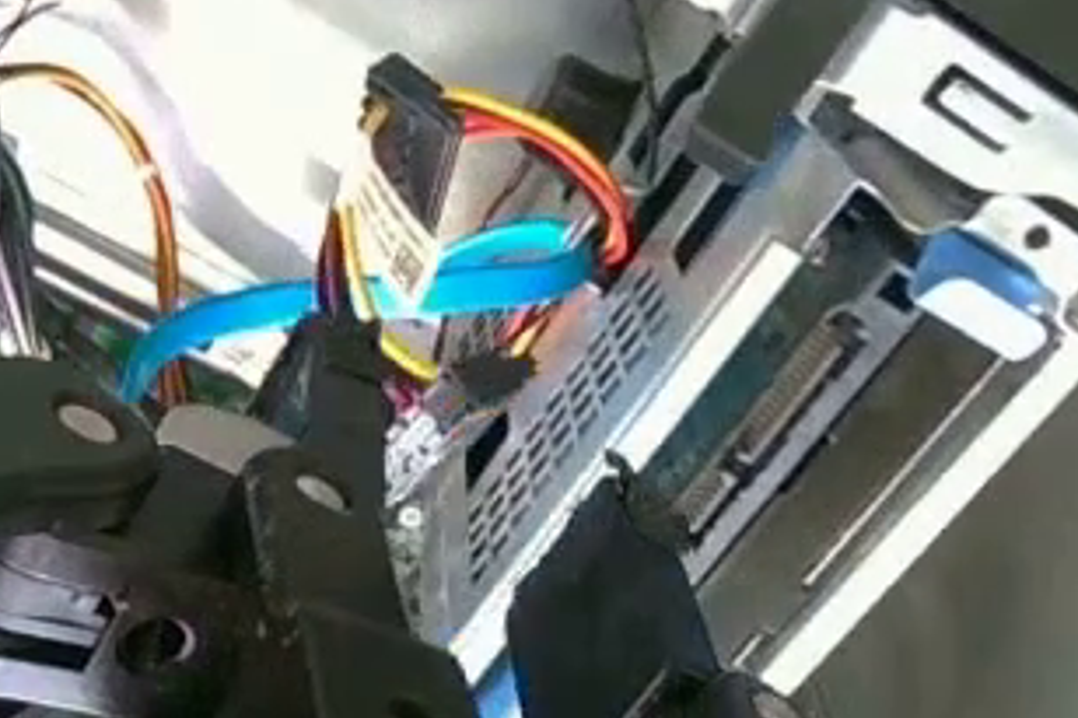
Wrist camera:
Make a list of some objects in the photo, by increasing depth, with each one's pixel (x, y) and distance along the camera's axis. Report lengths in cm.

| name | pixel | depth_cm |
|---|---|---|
| red and yellow cable | [488, 117] | 21.1 |
| blue flat cable | [505, 267] | 23.2 |

